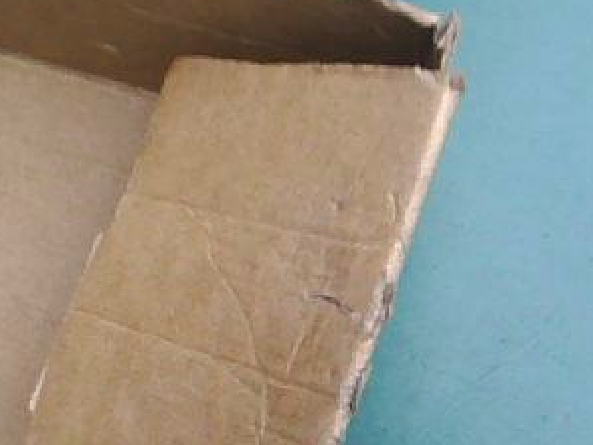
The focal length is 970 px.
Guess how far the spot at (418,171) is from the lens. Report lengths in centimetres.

21.6 cm

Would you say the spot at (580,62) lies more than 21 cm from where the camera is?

yes

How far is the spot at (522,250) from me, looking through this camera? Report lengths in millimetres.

331 mm

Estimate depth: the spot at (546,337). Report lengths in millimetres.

325 mm

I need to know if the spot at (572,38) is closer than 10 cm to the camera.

no

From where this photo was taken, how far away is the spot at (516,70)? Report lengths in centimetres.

34.5 cm

